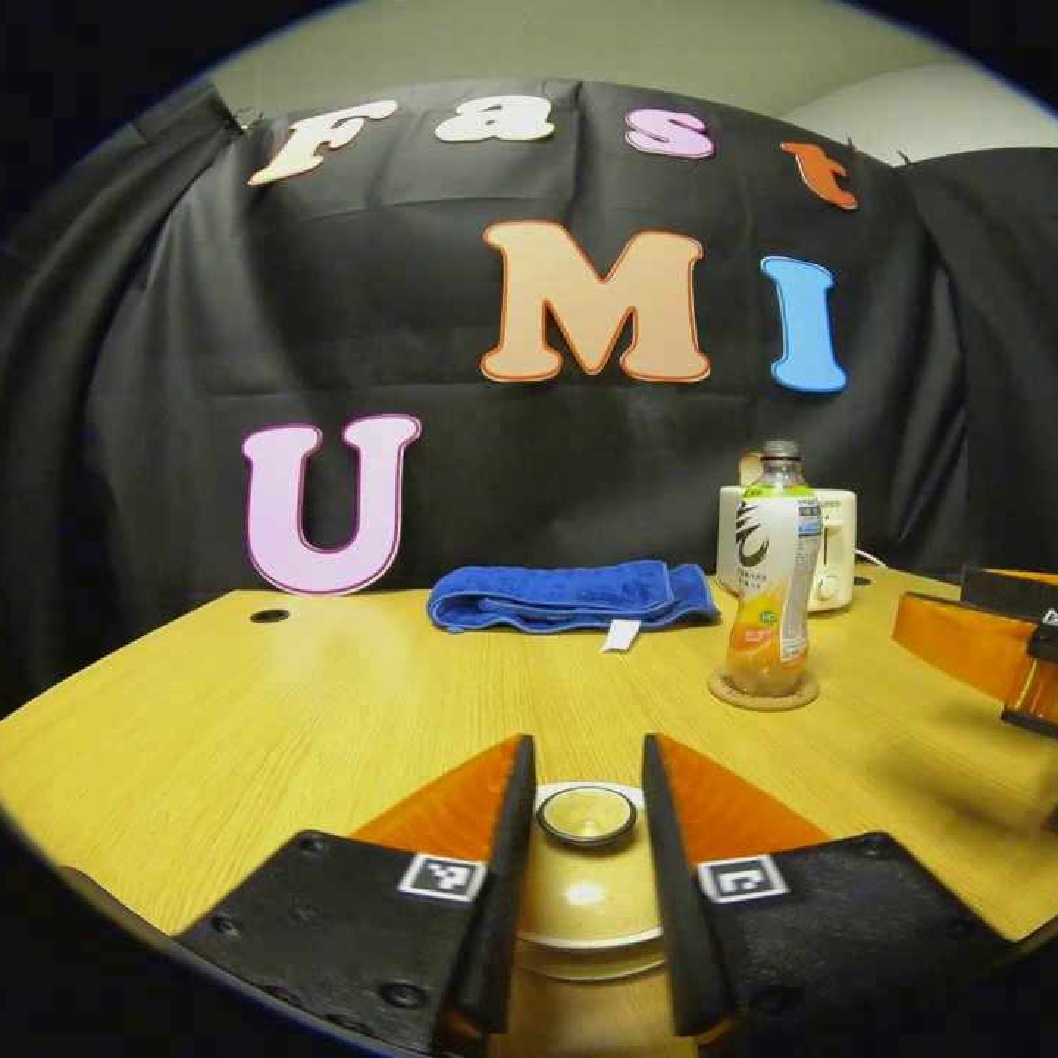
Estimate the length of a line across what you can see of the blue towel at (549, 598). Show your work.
Real span ≈ 33.1 cm
Edge pixels: (427, 603), (708, 592)
Apparent span = √((708 - 427)² + (603 - 592)²) = 281 px
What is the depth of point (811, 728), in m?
0.243
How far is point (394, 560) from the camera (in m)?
0.639
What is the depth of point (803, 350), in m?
0.667
